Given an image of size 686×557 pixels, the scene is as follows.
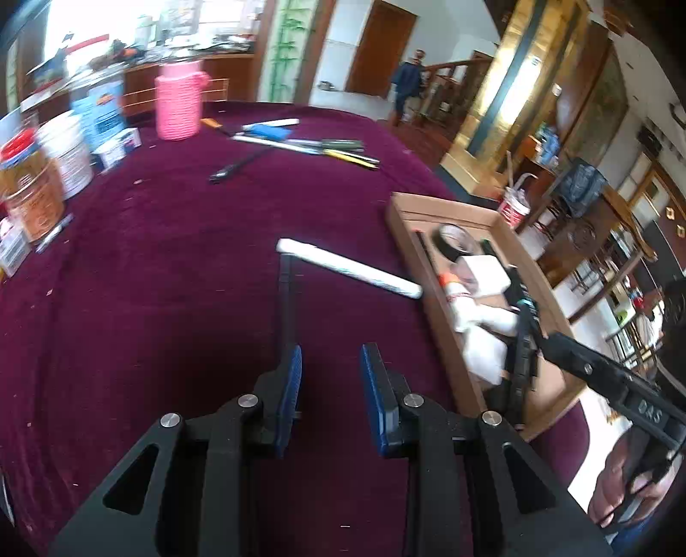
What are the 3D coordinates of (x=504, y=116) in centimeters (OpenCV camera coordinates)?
(130.5, -122.8, 136.1)

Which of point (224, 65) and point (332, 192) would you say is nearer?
point (332, 192)

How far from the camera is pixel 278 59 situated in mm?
913

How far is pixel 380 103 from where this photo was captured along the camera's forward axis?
392.5cm

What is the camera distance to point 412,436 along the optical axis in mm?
66

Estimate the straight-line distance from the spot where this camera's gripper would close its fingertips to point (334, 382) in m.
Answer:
0.074

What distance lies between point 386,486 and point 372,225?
0.923 ft

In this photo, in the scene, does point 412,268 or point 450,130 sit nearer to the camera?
point 412,268

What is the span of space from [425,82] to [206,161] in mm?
3283

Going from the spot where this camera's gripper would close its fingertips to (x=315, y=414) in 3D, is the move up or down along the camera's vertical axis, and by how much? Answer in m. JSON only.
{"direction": "down", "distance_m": 0.060}

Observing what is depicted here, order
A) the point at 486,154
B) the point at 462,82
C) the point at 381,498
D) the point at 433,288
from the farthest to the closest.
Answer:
the point at 462,82 > the point at 486,154 > the point at 433,288 > the point at 381,498

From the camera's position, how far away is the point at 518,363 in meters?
0.198

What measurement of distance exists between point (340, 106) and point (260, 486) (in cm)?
399.9

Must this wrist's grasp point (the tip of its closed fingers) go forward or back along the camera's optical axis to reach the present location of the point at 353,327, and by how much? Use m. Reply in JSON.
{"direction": "forward", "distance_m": 0.095}

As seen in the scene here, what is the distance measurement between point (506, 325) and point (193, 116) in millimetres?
542

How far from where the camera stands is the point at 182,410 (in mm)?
148

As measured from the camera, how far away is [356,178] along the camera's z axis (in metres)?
0.387

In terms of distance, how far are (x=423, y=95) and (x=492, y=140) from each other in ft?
5.109

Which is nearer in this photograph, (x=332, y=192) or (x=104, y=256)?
(x=104, y=256)

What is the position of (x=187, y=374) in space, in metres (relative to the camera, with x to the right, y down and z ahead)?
(-0.103, 0.068, 0.165)

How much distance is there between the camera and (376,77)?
12.332ft

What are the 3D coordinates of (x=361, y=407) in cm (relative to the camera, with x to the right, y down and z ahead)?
(2.4, 9.5, 18.3)

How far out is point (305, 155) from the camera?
398mm

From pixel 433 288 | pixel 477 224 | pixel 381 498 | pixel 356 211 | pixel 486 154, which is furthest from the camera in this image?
pixel 486 154

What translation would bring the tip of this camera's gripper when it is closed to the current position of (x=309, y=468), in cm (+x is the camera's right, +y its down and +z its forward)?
(-1.3, 9.2, 1.6)

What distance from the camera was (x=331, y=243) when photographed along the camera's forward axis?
0.283 meters

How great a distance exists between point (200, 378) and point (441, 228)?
0.312m
